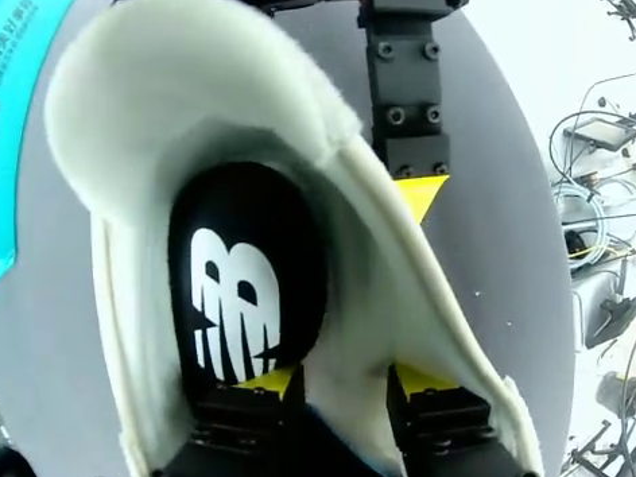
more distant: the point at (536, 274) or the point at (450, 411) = point at (536, 274)
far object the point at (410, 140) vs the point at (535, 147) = point at (535, 147)
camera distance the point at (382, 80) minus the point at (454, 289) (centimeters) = -6
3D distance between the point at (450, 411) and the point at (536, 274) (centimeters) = 12
